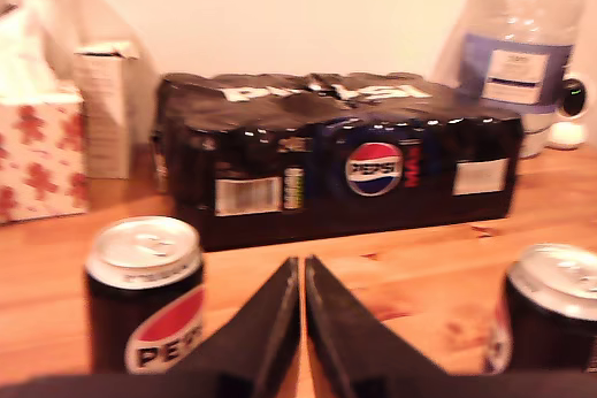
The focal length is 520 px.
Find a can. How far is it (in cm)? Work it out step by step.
Pixel: (144, 267)
Opposite edges: (87, 295), (203, 295)
Size in the image = 203 - 87 = 116 px
Physical size ≈ 6.0 cm
Distance from the camera = focal length × physical size / size in the image = 520 × 6.0 / 116 = 26.9 cm
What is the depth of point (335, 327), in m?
0.094
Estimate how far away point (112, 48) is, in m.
0.615
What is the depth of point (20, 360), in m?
0.353
